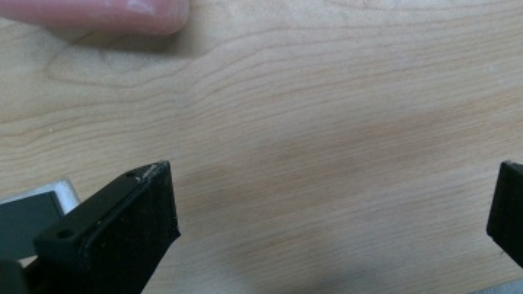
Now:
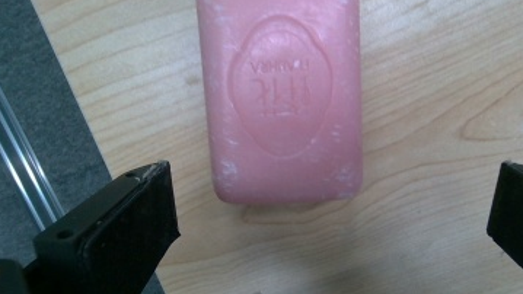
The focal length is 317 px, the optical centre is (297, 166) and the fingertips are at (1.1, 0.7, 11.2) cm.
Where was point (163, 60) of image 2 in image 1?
out of view
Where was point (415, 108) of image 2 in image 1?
out of view
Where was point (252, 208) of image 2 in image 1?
[59, 60]
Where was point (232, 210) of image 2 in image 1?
[33, 59]
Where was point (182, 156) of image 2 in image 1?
out of view
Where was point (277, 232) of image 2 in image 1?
[92, 96]
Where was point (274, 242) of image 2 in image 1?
[87, 109]
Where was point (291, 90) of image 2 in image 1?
out of view
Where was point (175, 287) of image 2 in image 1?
out of view
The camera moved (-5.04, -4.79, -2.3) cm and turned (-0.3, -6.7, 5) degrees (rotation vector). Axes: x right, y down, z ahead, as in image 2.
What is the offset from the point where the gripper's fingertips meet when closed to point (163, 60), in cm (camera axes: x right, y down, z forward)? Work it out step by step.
Same point in image 1: out of view, so can't triangulate
Estimated depth ≈ 12.7 cm
Right of the camera = (x − centre x) × depth ÷ focal length = (163 − 297) × 12.7 ÷ 317 = -5.4 cm
Down from the camera = (y − centre y) × depth ÷ focal length = (60 − 166) × 12.7 ÷ 317 = -4.2 cm
From the fingertips = (right, down, depth) − fingertips = (-5.4, -4.2, 12.7) − (1.1, 0.7, 11.2) = (-6.5, -4.9, 1.5) cm
Between the fingers? no
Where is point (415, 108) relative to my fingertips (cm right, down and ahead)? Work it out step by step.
Same point in image 1: out of view, so can't triangulate
Estimated depth ≈ 12.9 cm
Right of the camera = (x − centre x) × depth ÷ focal length = (415 − 297) × 12.9 ÷ 317 = 4.8 cm
Down from the camera = (y − centre y) × depth ÷ focal length = (108 − 166) × 12.9 ÷ 317 = -2.4 cm
From the fingertips = (right, down, depth) − fingertips = (4.8, -2.4, 12.9) − (1.1, 0.7, 11.2) = (3.7, -3.1, 1.7) cm
Between the fingers? no
